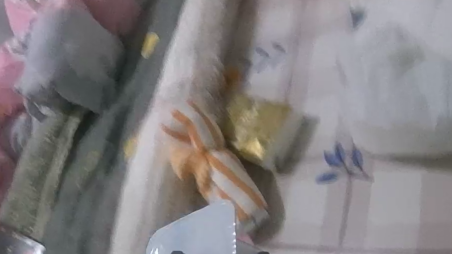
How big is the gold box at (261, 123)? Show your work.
True size ≈ 5.6 cm
Edges: (244, 159), (271, 102)
Size in pixels = √((271 − 244)² + (159 − 102)²) = 63 px
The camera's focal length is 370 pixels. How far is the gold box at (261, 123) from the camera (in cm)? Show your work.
Distance = focal length × true size ÷ size in pixels = 370 × 5.6 ÷ 63 = 32.9 cm
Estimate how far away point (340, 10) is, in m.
0.35
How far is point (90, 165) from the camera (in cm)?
57.4
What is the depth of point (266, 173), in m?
0.33
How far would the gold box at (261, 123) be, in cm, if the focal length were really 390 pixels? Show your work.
Distance = focal length × true size ÷ size in pixels = 390 × 5.6 ÷ 63 = 34.7 cm
